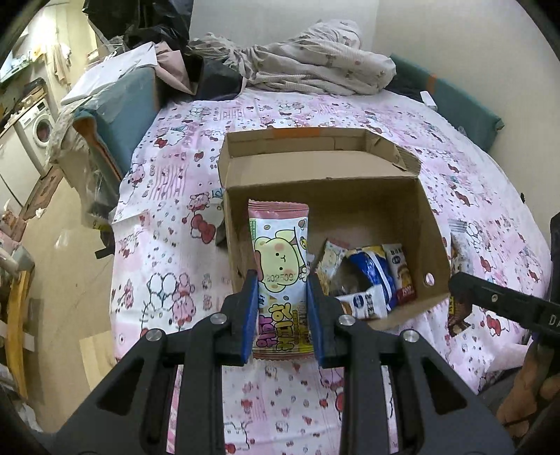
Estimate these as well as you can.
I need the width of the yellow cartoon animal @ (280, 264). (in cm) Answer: 2.5 cm
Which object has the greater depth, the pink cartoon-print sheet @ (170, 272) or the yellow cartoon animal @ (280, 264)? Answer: The pink cartoon-print sheet
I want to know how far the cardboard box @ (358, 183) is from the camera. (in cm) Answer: 27.0 cm
